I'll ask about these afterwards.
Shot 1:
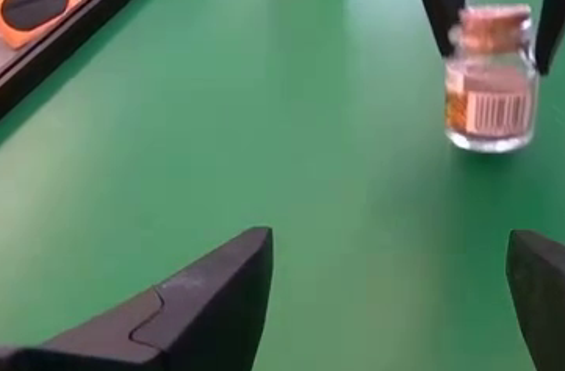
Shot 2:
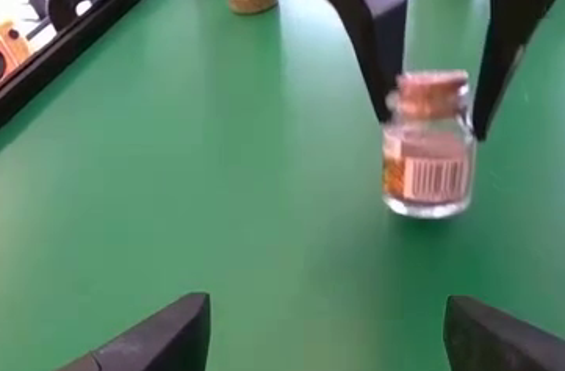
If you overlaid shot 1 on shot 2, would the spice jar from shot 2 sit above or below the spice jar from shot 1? below
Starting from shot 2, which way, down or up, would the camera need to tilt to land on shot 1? down
